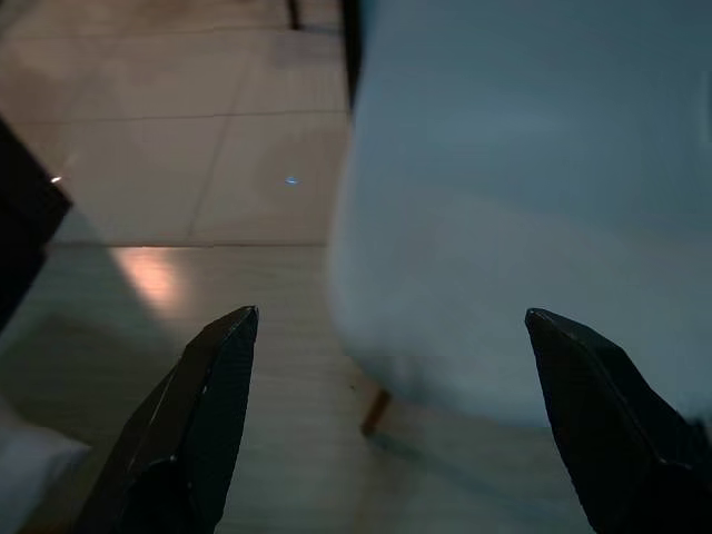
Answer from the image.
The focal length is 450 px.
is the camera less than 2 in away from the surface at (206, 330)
nope
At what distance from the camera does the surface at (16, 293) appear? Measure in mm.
1012
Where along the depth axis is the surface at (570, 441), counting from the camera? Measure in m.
0.089
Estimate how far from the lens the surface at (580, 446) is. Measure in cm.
8.5
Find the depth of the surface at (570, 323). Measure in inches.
3.9
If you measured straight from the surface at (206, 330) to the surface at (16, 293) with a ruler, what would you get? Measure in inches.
46.2
